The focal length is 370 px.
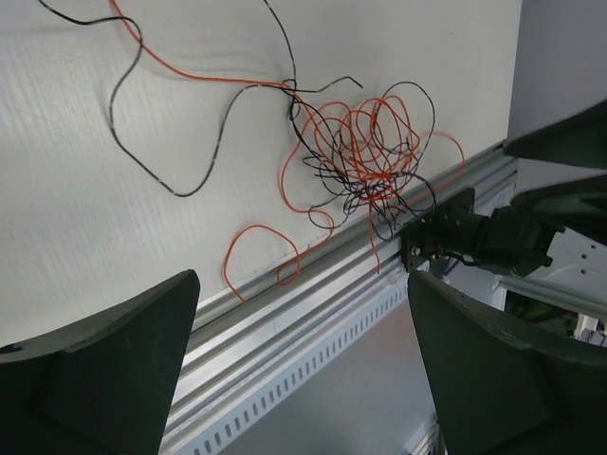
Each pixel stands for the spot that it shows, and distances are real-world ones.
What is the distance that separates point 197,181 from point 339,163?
16.0 cm

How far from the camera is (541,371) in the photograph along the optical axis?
0.063 meters

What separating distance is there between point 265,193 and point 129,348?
0.253 meters

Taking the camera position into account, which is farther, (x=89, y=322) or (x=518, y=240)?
(x=518, y=240)

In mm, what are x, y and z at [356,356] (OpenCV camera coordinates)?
(88, 167, 512)

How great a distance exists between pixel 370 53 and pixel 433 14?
129mm

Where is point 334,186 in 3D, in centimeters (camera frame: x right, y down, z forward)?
(4.4, -5.2, 39.4)

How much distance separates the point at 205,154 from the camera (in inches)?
11.37

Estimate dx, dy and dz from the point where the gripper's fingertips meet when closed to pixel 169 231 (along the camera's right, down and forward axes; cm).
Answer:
(-9.2, -2.0, 13.8)

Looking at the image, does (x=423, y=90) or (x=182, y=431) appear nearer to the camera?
(x=182, y=431)

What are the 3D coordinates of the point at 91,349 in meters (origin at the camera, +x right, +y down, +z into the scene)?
(-0.041, 0.023, 0.078)

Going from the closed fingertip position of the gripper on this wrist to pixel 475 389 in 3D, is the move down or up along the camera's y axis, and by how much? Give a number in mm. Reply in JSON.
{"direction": "down", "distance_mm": 20}

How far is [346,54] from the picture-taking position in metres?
0.357

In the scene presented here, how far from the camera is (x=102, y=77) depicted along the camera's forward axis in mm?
231

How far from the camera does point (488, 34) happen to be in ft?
1.754

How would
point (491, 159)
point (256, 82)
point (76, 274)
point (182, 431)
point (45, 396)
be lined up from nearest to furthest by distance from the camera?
1. point (45, 396)
2. point (76, 274)
3. point (256, 82)
4. point (182, 431)
5. point (491, 159)

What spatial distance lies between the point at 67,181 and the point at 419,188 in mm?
424

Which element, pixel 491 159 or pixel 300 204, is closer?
pixel 300 204

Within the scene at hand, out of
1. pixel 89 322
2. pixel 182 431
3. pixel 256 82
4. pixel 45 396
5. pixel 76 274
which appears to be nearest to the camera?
pixel 45 396

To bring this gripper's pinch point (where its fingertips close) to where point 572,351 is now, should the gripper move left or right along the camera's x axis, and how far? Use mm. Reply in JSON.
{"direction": "right", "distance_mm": 54}

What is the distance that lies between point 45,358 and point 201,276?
0.255m

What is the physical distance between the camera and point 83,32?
21.9 centimetres

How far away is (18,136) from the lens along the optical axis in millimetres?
212

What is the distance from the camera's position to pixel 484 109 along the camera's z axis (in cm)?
58.5

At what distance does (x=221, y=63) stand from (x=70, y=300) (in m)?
0.200

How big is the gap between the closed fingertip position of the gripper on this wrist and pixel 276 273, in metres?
0.228

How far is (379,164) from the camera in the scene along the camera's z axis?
0.436 metres
